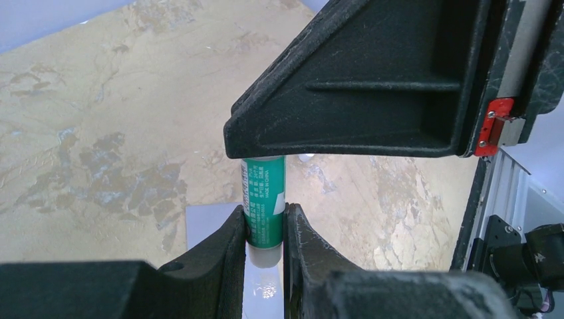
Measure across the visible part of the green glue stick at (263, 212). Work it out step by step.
Real size: about 1.7 cm
Edges: (244, 212), (282, 212)
Size in the image = 282 - 244 = 38 px
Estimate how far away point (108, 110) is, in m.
0.39
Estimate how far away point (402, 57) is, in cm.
9.6
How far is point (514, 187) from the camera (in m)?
0.62
